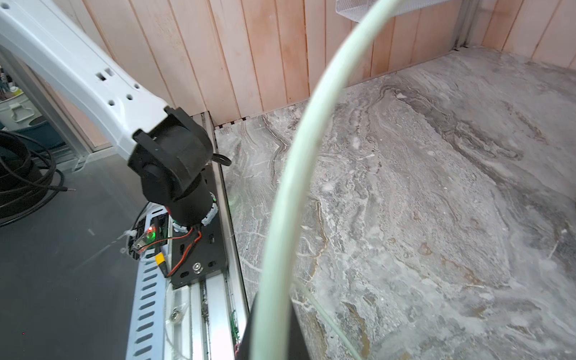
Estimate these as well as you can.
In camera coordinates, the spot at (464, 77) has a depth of 54.1 cm.
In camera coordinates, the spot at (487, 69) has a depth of 55.1 cm.
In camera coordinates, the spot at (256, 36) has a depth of 53.3 cm.
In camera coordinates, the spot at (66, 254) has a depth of 34.2 cm.
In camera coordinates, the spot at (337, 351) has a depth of 23.6 cm.
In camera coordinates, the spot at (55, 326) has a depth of 27.4 cm.
